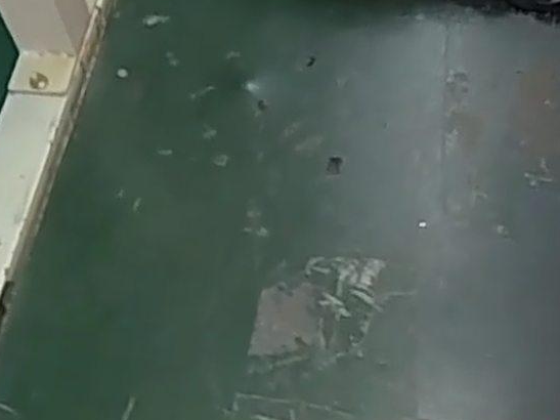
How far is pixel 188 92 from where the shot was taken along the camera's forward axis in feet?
1.76

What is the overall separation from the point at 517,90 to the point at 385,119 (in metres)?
0.09

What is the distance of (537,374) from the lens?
412 millimetres

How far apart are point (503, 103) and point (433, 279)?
0.448 ft

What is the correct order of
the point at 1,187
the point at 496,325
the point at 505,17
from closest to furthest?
the point at 496,325 < the point at 1,187 < the point at 505,17

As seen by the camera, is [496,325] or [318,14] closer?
[496,325]

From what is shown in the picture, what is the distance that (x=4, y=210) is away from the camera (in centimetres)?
48.6

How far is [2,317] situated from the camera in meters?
0.45

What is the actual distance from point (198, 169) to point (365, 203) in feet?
0.35

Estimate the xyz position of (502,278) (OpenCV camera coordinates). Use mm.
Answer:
(126, 38, 441)

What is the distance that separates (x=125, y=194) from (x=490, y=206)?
22.4cm

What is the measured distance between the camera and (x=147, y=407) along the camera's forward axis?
1.380 feet

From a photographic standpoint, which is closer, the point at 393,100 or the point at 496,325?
the point at 496,325

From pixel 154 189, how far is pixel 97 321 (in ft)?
0.30

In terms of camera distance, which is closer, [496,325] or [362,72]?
[496,325]

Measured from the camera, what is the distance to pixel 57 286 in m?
0.47

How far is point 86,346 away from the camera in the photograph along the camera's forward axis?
443mm

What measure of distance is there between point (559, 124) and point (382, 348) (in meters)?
0.19

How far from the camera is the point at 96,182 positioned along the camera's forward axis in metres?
0.51

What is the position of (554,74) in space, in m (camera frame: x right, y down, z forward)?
(0.181, -0.089, 0.513)

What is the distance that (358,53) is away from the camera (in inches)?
21.26

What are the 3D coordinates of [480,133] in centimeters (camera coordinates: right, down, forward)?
(12.7, -4.8, 49.5)

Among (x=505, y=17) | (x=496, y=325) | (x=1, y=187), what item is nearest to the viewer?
(x=496, y=325)
